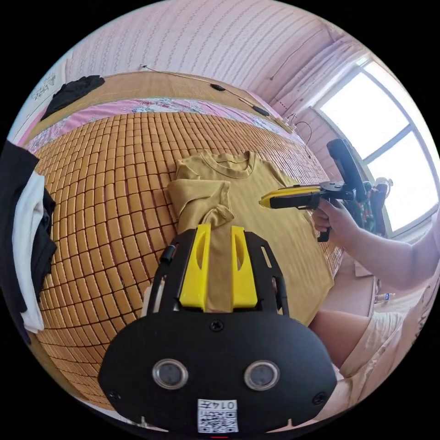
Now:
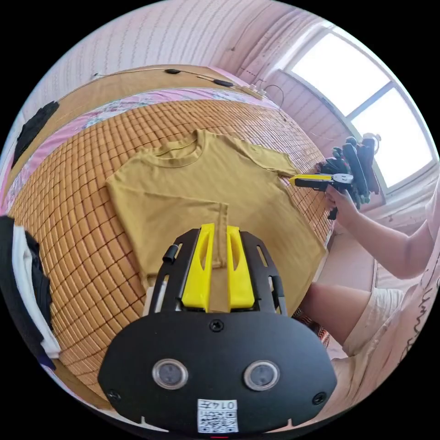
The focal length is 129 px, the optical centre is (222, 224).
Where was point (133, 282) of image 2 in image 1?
hidden
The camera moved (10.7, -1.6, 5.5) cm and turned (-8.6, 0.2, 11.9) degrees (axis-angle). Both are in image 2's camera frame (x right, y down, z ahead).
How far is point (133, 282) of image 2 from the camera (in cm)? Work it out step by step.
In image 1: hidden, so can't triangulate
Estimated depth ≈ 19.6 cm
